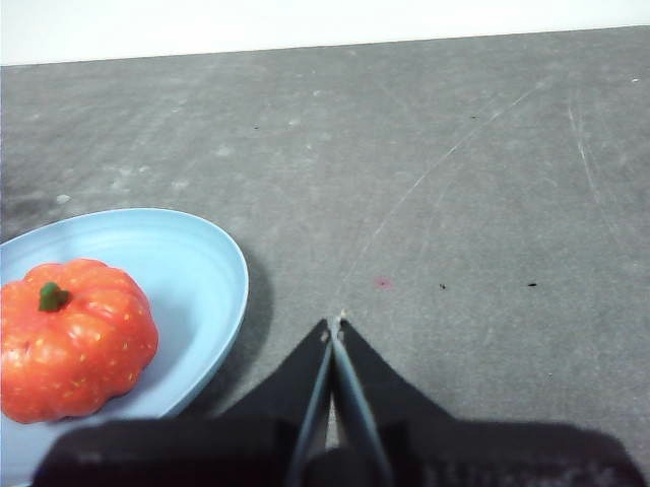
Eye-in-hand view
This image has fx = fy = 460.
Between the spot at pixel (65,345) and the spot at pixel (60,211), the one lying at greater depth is the spot at pixel (60,211).
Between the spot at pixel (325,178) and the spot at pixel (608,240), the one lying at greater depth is the spot at pixel (325,178).
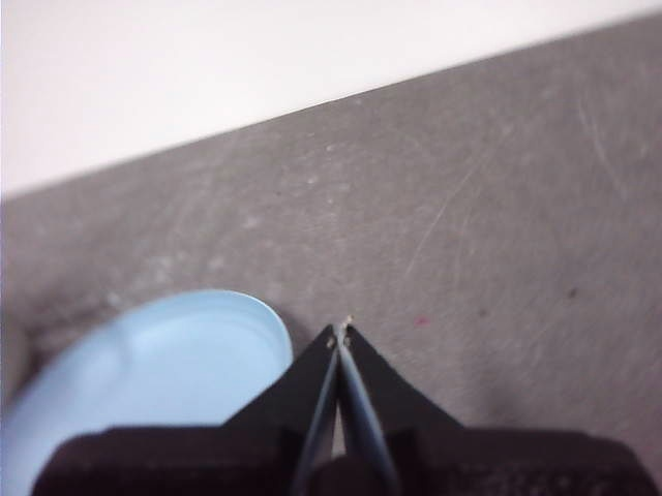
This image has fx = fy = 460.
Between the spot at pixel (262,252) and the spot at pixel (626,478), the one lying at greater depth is the spot at pixel (262,252).
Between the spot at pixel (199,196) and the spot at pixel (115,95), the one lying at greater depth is the spot at pixel (115,95).
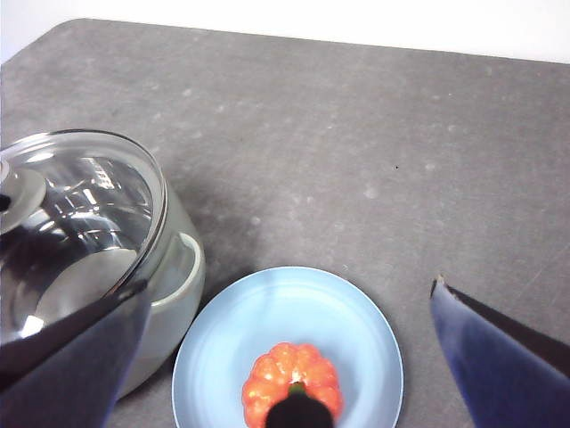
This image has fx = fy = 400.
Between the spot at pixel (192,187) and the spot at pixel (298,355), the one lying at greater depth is the spot at pixel (192,187).
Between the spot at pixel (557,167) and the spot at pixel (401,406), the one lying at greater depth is the spot at pixel (557,167).
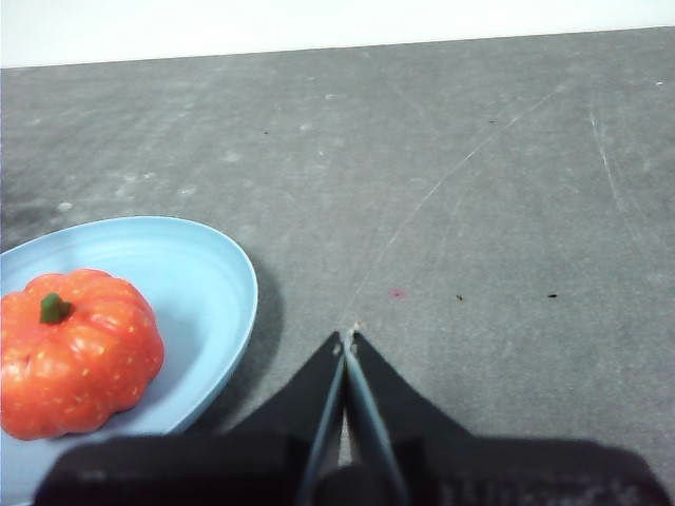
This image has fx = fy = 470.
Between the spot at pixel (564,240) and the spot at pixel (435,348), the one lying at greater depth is the spot at pixel (564,240).
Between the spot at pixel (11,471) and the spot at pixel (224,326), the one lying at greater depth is the spot at pixel (224,326).
